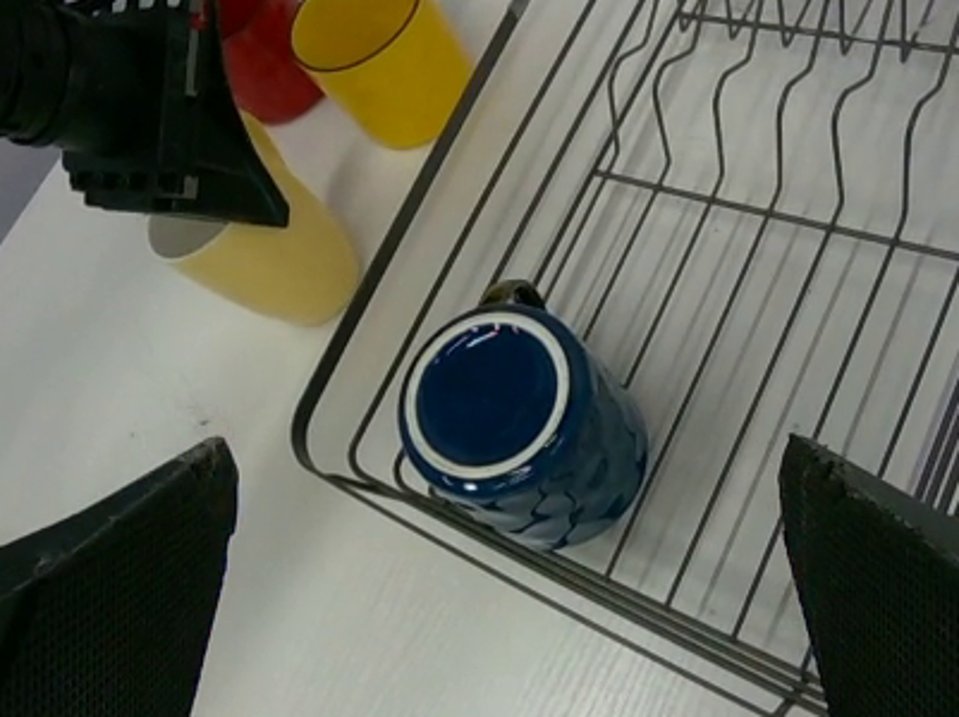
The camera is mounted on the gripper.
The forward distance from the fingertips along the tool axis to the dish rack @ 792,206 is 26.8 cm.
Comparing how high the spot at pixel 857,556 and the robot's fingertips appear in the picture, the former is lower.
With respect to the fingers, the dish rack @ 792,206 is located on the right.
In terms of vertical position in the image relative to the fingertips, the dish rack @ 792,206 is further up.
